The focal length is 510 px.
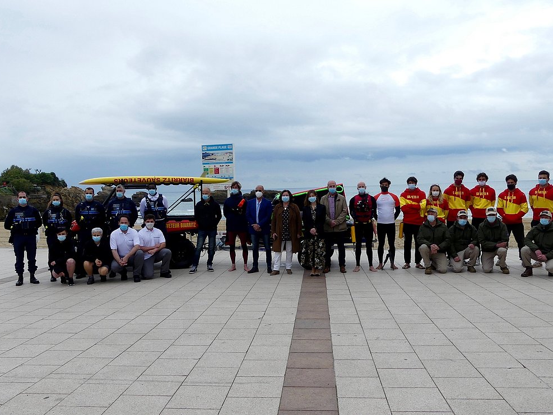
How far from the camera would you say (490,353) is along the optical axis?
198 inches

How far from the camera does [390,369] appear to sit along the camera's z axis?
4.63 m

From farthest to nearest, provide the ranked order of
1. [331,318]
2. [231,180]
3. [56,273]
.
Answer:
[231,180] > [56,273] > [331,318]

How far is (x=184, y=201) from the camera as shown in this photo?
12.4 meters

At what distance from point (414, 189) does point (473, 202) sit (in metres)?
1.33

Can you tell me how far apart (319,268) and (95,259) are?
4.52 m

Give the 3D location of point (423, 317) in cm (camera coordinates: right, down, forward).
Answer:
(191, 144, 663)

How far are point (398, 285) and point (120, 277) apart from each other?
579cm

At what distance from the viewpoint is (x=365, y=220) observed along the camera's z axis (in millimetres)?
10763

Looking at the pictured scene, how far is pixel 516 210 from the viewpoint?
10.7 m

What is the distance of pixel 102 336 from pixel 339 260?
6.12 meters

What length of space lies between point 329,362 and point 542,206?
25.1 feet

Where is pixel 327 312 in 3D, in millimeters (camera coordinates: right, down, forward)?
(711, 1459, 7065)

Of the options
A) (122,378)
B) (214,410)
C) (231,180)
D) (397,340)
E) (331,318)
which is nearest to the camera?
(214,410)

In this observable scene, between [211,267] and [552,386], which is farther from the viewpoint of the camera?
[211,267]

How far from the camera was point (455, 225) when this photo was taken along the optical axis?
10.6 metres

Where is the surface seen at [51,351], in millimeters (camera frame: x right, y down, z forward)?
(-2415, 1541, 5375)

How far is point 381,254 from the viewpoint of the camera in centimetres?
1111

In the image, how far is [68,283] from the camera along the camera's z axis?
990 centimetres

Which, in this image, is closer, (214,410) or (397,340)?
(214,410)

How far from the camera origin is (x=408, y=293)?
328 inches

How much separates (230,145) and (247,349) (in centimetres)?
955
